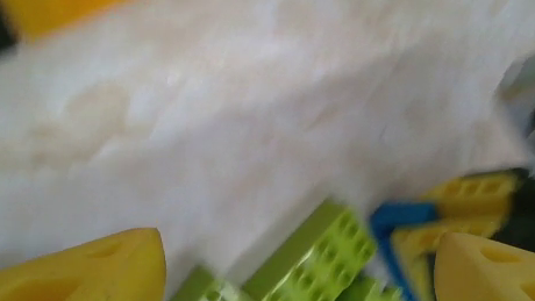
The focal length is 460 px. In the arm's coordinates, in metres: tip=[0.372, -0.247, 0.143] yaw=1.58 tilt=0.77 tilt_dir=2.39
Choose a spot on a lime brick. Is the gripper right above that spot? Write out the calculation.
Lime brick: at (295, 287)
Going straight down, the gripper lands at: (143, 186)
Offset right in the image ≈ 0.064 m
Offset up in the image ≈ -0.048 m
Image right, in the arm's axes = (cos(yaw), sin(yaw)) = (cos(1.58), sin(1.58)) = (-0.009, 1.000)
Image up, in the arm's axes = (-sin(yaw), cos(yaw)) = (-1.000, -0.009)
Move = offset right × image right + offset up × image up = 0.064 × (-0.009, 1.000) + (-0.048) × (-1.000, -0.009) = (0.047, 0.064) m
Goal = tip + move = (0.372, -0.247) + (0.047, 0.064) = (0.419, -0.183) m
Length of the move = √(0.047² + 0.064²) = 0.079 m
Lined up (within 0.02 m)? 0.079 ≥ 0.02, so no
